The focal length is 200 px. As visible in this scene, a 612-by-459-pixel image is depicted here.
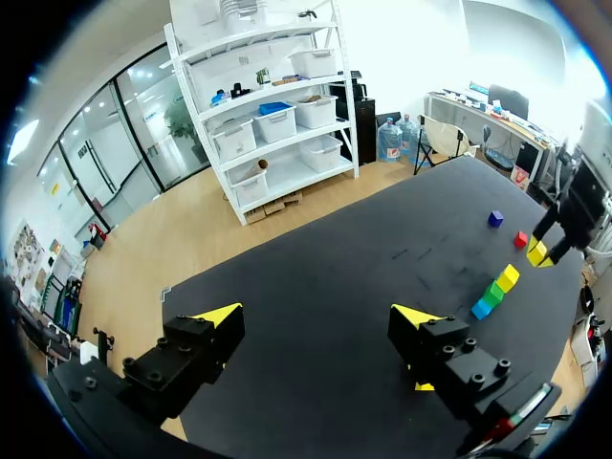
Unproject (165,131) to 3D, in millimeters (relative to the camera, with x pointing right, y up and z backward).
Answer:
(-2094, 1434, -1967)

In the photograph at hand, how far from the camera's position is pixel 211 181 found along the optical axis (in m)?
2.281

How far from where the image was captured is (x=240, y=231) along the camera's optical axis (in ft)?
5.127

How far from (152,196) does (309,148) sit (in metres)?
2.626

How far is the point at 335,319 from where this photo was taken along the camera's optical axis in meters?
0.311

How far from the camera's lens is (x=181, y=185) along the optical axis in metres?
2.411

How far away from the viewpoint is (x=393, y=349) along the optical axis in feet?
0.850

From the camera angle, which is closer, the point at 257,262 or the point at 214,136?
the point at 257,262

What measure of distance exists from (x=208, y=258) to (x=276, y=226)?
1.986ft

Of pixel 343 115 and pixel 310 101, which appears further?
pixel 343 115

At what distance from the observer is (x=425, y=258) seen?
35.9 centimetres

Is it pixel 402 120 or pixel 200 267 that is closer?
pixel 200 267

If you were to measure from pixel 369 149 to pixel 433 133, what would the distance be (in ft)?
2.306

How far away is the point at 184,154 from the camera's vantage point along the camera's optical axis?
7.668ft

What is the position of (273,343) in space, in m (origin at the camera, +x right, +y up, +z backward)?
(-0.069, -0.183, -0.294)

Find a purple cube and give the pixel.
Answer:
(494, 218)

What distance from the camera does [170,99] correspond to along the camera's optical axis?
1700mm

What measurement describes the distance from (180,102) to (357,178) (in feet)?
8.269
